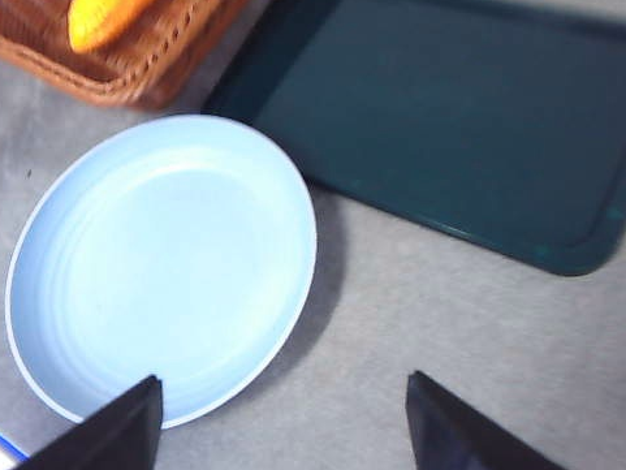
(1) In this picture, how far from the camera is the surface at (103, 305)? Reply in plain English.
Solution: Close to 37.6 cm.
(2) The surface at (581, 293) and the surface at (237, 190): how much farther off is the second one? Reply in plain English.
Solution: Roughly 7.5 cm farther from the camera.
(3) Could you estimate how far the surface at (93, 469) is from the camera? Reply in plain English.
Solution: About 8.4 cm from the camera.
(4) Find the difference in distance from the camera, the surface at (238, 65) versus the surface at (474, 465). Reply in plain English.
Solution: Something like 33.5 cm.
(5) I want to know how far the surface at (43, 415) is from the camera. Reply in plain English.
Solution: 35.5 cm from the camera.
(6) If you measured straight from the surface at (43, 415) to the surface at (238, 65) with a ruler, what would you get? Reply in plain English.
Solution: The distance is about 26.8 cm.
